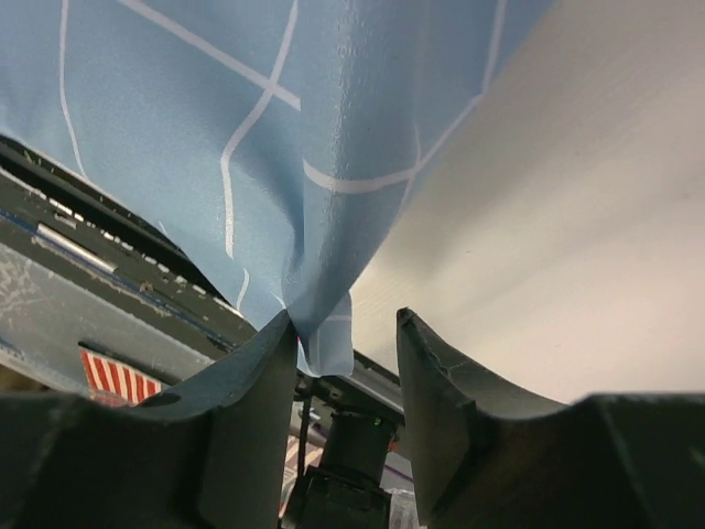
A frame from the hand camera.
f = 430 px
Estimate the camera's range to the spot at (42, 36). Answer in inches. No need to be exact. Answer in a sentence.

The camera sees the spot at (42, 36) at a depth of 9 in.

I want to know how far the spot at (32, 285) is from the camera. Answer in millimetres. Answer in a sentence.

The distance from the camera to the spot at (32, 285) is 452 mm.

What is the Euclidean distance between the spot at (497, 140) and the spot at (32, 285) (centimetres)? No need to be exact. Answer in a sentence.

In the real scene, the spot at (497, 140) and the spot at (32, 285) are separated by 49 cm, point to point.

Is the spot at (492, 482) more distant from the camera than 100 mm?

no

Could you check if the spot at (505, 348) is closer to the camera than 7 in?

no

